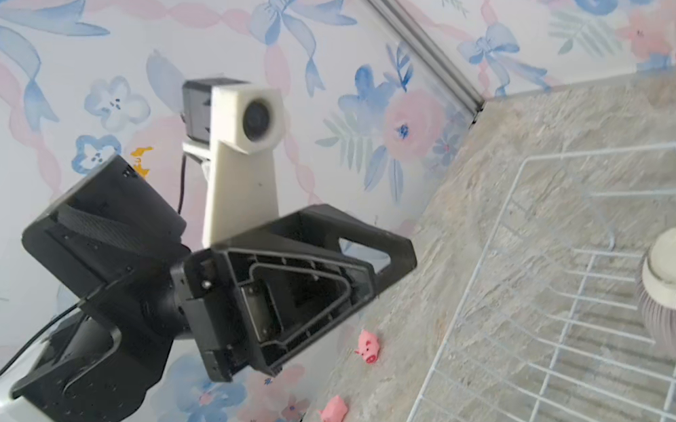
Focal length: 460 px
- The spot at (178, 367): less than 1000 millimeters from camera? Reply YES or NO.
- YES
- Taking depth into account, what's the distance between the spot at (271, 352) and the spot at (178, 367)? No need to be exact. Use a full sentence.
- Taking depth into account, the spot at (271, 352) and the spot at (178, 367) are 587 millimeters apart.
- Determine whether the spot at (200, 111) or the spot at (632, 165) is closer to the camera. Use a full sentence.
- Checking the spot at (200, 111) against the spot at (632, 165), the one with less depth is the spot at (200, 111).
